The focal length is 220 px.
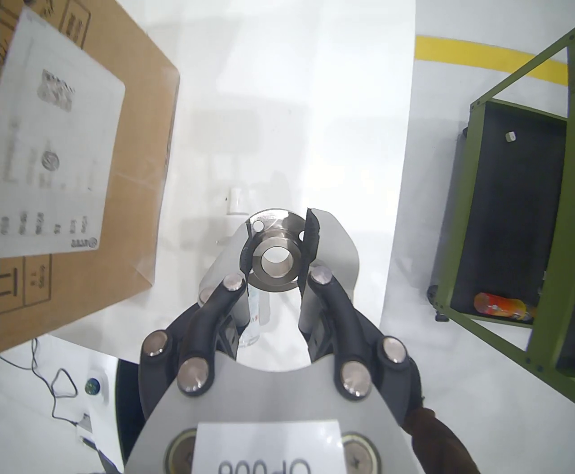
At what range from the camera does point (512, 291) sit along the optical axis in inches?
24.32

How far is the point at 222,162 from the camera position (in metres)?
0.22

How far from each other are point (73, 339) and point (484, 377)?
4.044 feet

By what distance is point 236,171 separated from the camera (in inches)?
8.57

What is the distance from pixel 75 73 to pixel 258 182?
14.8 centimetres

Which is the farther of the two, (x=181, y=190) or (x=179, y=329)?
(x=181, y=190)

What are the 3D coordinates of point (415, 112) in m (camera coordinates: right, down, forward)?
(0.488, -0.421, 0.749)

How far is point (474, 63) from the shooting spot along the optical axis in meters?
0.71

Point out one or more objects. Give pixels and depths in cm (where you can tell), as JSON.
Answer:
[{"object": "small bottle", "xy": [254, 314]}, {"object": "green cart", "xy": [458, 202], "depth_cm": 64.4}, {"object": "orange bottle", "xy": [499, 307], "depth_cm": 59.3}, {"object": "metal flange", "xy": [288, 223], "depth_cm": 12.3}]

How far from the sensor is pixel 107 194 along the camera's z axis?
0.535 feet

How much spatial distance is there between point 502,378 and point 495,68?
117.9 centimetres

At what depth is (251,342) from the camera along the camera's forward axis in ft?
0.73

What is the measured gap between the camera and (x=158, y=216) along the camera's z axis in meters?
0.23

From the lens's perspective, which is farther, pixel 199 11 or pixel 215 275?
pixel 199 11

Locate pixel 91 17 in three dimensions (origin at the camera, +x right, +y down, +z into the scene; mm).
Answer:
(-118, -132, 118)

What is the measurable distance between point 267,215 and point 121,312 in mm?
236

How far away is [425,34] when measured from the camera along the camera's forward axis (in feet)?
2.42

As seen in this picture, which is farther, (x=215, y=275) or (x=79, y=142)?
(x=79, y=142)
